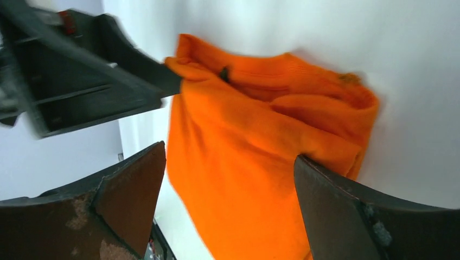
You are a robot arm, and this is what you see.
* **forward gap from the jaw tips along the gripper's axis to the orange t-shirt located at 291,108 (mm):** 21
* **the orange t-shirt located at 291,108 horizontal offset from tool tip (mm; use signs: + is right):** 40
